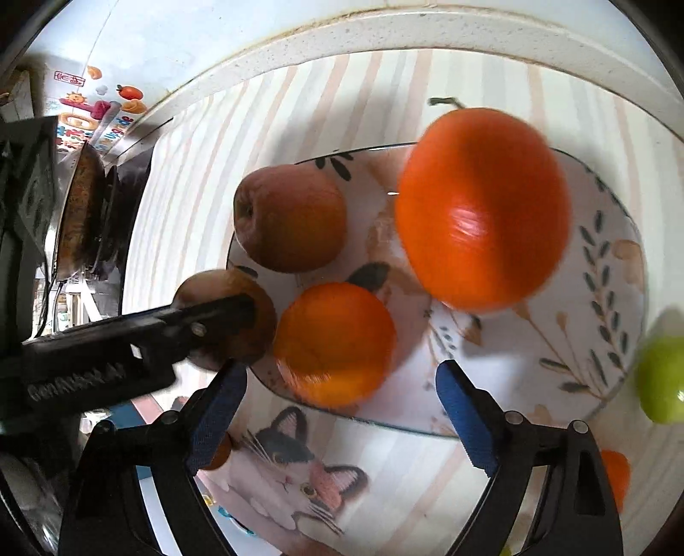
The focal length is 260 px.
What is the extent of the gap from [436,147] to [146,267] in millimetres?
411

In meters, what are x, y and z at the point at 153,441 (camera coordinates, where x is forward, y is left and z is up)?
(0.054, 0.055, -0.045)

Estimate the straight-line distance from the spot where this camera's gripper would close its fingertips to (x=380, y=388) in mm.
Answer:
36

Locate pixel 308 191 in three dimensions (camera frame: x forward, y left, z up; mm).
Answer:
(120, 15, 47)

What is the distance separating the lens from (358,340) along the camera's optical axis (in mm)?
113

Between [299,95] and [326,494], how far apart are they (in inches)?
14.38

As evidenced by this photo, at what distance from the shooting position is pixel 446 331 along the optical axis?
0.457 feet

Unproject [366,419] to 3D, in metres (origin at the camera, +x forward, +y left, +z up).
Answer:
(0.136, -0.015, -0.072)

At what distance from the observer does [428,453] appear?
0.472 feet

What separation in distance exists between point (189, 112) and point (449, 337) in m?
0.48

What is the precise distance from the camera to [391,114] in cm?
16.5

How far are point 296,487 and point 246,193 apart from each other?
23.5cm

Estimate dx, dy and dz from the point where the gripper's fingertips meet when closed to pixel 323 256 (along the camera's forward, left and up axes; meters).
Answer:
(0.011, 0.010, 0.054)

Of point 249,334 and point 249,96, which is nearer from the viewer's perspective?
point 249,334

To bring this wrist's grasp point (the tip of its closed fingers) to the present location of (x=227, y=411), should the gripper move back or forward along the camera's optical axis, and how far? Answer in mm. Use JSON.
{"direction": "back", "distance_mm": 42}

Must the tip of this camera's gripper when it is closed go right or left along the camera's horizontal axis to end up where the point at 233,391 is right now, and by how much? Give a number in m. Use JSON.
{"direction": "left", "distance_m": 0.044}

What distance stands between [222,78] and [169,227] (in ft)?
0.71

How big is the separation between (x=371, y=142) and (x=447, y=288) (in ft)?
0.45

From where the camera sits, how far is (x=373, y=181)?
0.15 metres

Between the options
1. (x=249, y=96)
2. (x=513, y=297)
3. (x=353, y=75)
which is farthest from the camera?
(x=249, y=96)

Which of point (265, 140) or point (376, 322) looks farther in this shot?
point (265, 140)

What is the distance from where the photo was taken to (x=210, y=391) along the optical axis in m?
0.08

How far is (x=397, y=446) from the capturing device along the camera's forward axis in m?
0.15

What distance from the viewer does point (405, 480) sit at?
0.487ft

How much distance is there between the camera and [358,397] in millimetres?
122

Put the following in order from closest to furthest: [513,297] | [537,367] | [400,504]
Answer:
[513,297], [537,367], [400,504]

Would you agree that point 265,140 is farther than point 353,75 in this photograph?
Yes
